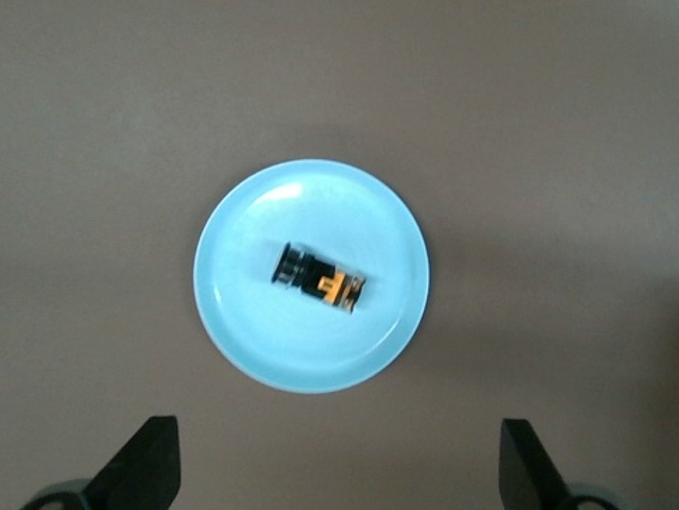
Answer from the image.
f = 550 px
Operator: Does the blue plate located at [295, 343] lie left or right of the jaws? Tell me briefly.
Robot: The answer is left.
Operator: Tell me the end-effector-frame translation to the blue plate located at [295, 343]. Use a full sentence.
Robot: The gripper should go 5.5 cm left, 4.6 cm down and 28.4 cm forward.
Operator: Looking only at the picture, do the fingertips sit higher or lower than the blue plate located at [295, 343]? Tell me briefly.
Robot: The fingertips are lower in the picture.
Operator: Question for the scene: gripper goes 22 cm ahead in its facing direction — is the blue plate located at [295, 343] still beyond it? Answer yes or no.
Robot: Yes.
